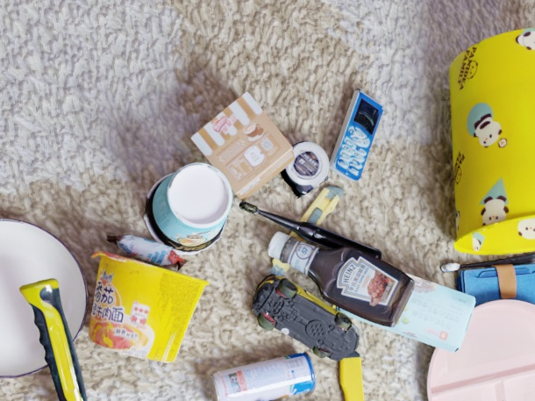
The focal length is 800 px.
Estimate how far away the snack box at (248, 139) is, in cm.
103.4
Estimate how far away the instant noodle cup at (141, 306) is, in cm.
98.2
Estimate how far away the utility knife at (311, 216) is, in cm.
110.5
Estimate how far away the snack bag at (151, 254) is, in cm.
102.4
